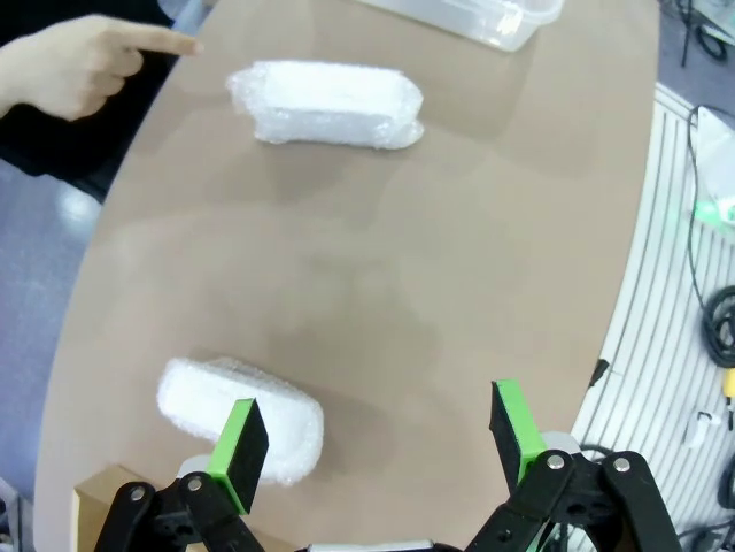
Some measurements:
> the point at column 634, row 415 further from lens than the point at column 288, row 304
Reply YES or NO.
YES.
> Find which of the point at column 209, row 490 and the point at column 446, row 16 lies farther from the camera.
The point at column 446, row 16.
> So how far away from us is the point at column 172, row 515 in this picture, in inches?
3.6 inches.
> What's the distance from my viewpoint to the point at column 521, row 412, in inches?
4.9 inches.
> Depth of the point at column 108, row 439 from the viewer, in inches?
15.8 inches.
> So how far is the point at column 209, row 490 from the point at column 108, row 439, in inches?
16.9 inches.
